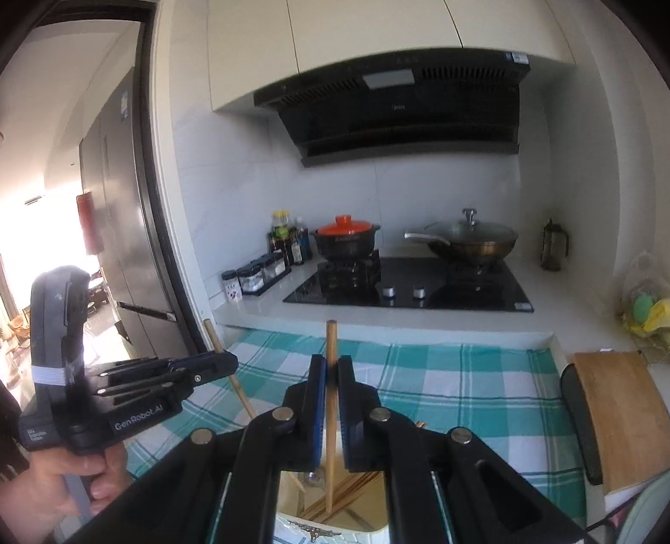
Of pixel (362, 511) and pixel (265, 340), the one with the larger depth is pixel (265, 340).
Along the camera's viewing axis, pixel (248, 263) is 40.6 in out.
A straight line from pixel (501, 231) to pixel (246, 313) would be 32.8 in long.
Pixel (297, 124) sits 35.6 in from the camera.
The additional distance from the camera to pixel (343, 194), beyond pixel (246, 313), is 13.2 in.
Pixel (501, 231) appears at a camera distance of 26.7 in.
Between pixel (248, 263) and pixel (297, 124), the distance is 23.3 in.
